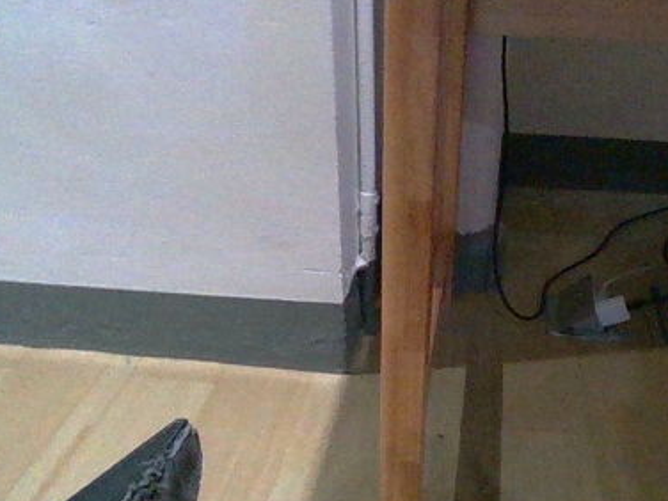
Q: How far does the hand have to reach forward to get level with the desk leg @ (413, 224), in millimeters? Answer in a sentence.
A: In the pointing direction, the distance still to close between the jaws and the desk leg @ (413, 224) is 383 millimeters.
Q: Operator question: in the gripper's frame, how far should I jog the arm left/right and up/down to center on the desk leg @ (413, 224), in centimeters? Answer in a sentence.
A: To center the desk leg @ (413, 224) on the tool axis, the gripper moves 1.1 centimeters left and 13.3 centimeters down.
